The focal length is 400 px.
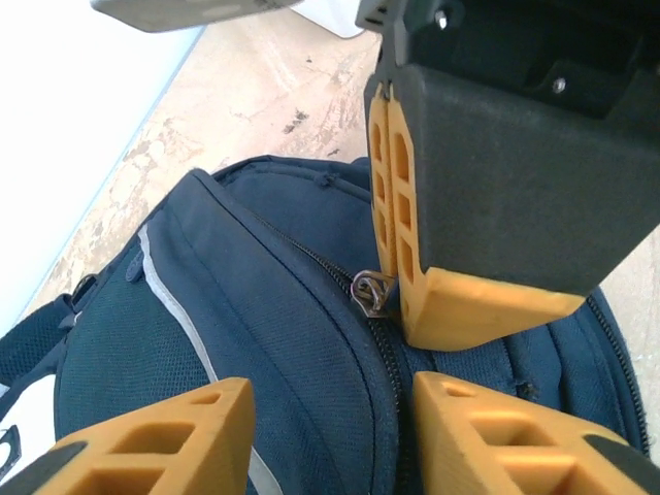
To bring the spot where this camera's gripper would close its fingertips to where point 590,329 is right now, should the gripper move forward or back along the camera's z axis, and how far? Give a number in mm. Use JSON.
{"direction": "forward", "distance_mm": 40}

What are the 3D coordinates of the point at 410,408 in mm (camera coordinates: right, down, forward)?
(20, 39, 94)

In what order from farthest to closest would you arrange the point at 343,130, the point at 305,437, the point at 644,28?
the point at 343,130 > the point at 305,437 > the point at 644,28

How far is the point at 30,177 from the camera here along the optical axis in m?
0.495

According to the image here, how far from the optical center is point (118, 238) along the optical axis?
0.438 metres

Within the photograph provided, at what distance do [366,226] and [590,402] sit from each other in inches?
3.89

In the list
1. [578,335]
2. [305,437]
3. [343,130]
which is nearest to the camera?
[305,437]

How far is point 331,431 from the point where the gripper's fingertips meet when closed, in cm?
1.4

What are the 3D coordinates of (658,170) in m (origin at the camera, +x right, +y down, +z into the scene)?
(0.061, -0.014, 0.073)

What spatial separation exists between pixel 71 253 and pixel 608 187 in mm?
525

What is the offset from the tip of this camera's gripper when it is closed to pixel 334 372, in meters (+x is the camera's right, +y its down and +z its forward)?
(0.001, -0.001, 0.010)

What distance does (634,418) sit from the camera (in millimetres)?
123

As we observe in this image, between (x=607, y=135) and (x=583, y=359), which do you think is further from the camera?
(x=583, y=359)

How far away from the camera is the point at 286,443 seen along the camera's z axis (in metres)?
0.108

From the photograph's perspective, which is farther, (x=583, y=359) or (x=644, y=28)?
(x=583, y=359)

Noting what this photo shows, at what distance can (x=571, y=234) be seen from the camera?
77 mm

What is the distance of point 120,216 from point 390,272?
43.5cm

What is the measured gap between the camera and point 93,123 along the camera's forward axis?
561 mm

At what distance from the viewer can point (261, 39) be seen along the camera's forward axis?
540 millimetres

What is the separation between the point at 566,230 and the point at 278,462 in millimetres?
90

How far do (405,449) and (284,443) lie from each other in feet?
0.111

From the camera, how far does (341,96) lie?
0.399 metres

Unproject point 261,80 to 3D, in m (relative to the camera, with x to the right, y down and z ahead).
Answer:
(-0.077, -0.197, 0.482)

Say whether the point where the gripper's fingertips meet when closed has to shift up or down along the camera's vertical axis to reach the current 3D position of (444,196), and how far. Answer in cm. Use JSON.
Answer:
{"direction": "up", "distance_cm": 4.3}

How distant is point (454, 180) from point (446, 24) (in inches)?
1.01

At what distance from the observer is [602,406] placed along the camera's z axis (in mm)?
124

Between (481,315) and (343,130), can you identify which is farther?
(343,130)
